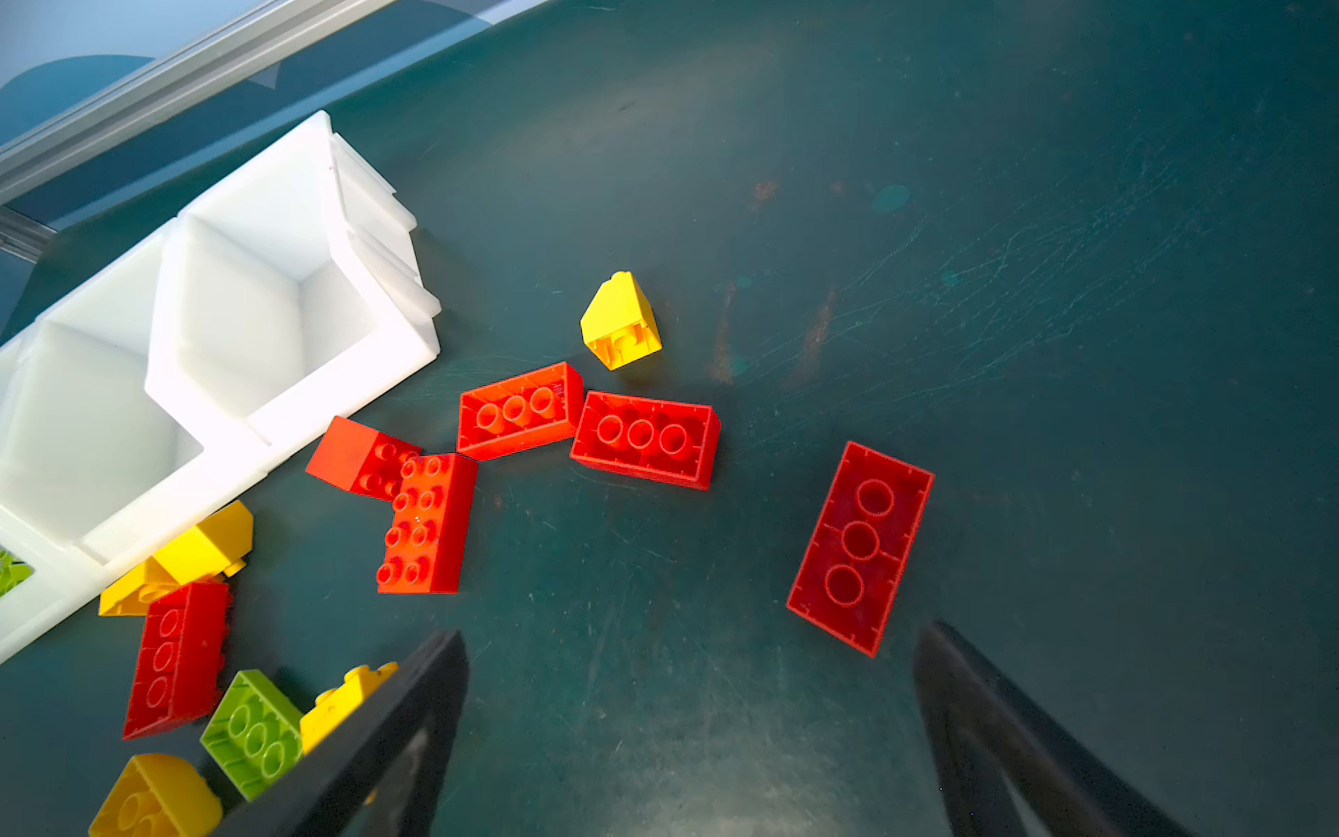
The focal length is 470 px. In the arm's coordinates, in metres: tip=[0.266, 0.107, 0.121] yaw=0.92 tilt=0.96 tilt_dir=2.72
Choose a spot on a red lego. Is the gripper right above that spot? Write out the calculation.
Red lego: at (848, 579)
Spot straight below the gripper: (751, 642)
Gap right in the image: about 0.040 m
Gap up in the image: about 0.019 m
Image right, in the arm's axes = (cos(yaw), sin(yaw)) = (cos(0.92), sin(0.92)) = (0.606, 0.796)
Image up, in the arm's axes = (-sin(yaw), cos(yaw)) = (-0.796, 0.606)
Move = gap right * image right + gap up * image up = 0.040 * (0.606, 0.796) + 0.019 * (-0.796, 0.606) = (0.009, 0.043) m
New position = tip + move = (0.266, 0.107) + (0.009, 0.043) = (0.275, 0.150) m
Distance to move = sqrt(0.009^2 + 0.043^2) = 0.044 m
Lined up (within 0.02 m)? 0.044 >= 0.02, so no
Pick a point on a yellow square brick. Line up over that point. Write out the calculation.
Yellow square brick: at (206, 550)
Spot straight below the gripper: (751, 642)
Gap right in the image: about -0.308 m
Gap up in the image: about 0.047 m
Image right, in the arm's axes = (cos(yaw), sin(yaw)) = (cos(0.92), sin(0.92)) = (0.606, 0.796)
Image up, in the arm's axes = (-sin(yaw), cos(yaw)) = (-0.796, 0.606)
Move = gap right * image right + gap up * image up = -0.308 * (0.606, 0.796) + 0.047 * (-0.796, 0.606) = (-0.224, -0.217) m
New position = tip + move = (0.266, 0.107) + (-0.224, -0.217) = (0.042, -0.110) m
Distance to move = sqrt((-0.224)^2 + (-0.217)^2) = 0.312 m
Lined up before the move (within 0.02 m)? 0.312 >= 0.02, so no
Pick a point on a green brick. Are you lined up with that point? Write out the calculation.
Green brick: at (253, 734)
Spot straight below the gripper: (751, 642)
Gap right in the image: about -0.248 m
Gap up in the image: about -0.036 m
Image right, in the arm's axes = (cos(yaw), sin(yaw)) = (cos(0.92), sin(0.92)) = (0.606, 0.796)
Image up, in the arm's axes = (-sin(yaw), cos(yaw)) = (-0.796, 0.606)
Move = gap right * image right + gap up * image up = -0.248 * (0.606, 0.796) + (-0.036) * (-0.796, 0.606) = (-0.122, -0.219) m
New position = tip + move = (0.266, 0.107) + (-0.122, -0.219) = (0.144, -0.112) m
Distance to move = sqrt((-0.122)^2 + (-0.219)^2) = 0.251 m
Lined up (within 0.02 m)? 0.251 >= 0.02, so no
